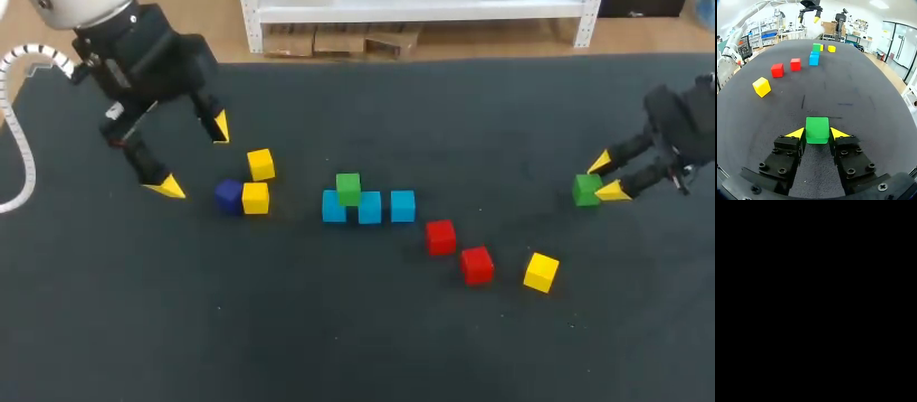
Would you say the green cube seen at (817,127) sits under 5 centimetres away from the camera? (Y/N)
N
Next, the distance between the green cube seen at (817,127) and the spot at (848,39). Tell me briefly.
approx 450.1 centimetres
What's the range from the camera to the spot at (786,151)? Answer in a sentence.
It's about 6.3 centimetres away.
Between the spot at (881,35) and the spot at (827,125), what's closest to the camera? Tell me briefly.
The spot at (827,125), it seems.
